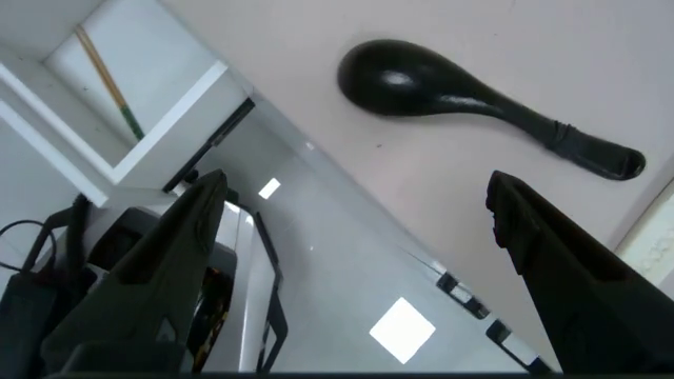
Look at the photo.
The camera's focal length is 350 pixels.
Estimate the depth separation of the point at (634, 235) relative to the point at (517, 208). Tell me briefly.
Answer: Around 75 mm deeper.
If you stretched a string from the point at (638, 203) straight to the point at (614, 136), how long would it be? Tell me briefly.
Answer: Estimated: 38 mm.
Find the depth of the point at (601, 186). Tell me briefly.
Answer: Around 194 mm.
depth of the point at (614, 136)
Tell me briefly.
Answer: It's roughly 183 mm from the lens.
